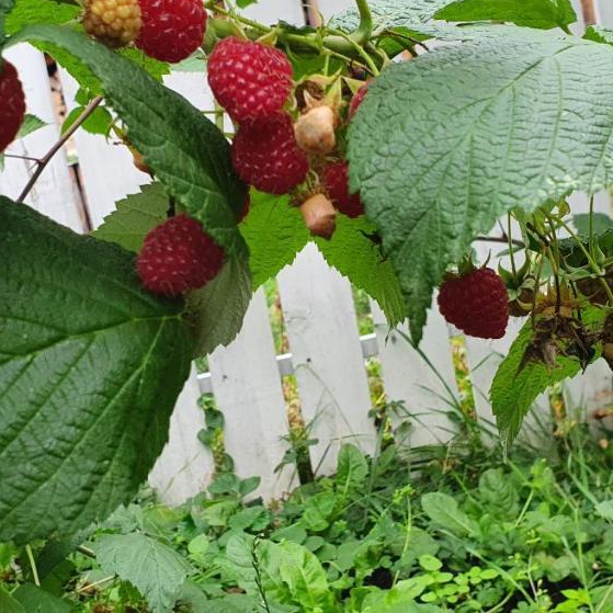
Comparing pixel (121, 392) and the wooden fence slat seen at (327, 358), the more distant object is the wooden fence slat seen at (327, 358).
Of pixel (400, 136) and pixel (318, 376), the camera is closer to pixel (400, 136).
Pixel (400, 136) and the wooden fence slat seen at (327, 358) are 1.7 m apart.
